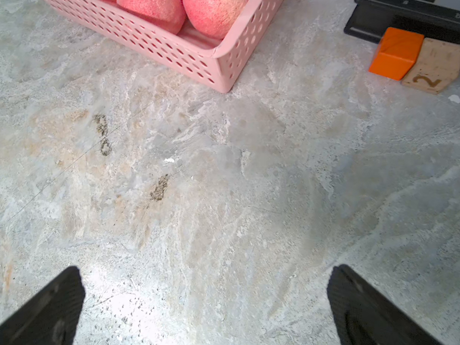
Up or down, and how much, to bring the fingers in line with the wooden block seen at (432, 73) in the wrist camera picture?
Target offset 3.7 cm up.
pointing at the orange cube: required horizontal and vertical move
Adjust 17.6 cm right and 5.7 cm up.
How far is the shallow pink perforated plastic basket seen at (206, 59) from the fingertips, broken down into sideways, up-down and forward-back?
The shallow pink perforated plastic basket is 0.4 cm right, 4.5 cm up and 16.4 cm forward.
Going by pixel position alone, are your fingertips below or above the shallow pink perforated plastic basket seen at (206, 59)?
In the image, the fingertips are below the shallow pink perforated plastic basket seen at (206, 59).
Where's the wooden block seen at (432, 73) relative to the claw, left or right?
Right, as far as I can tell.
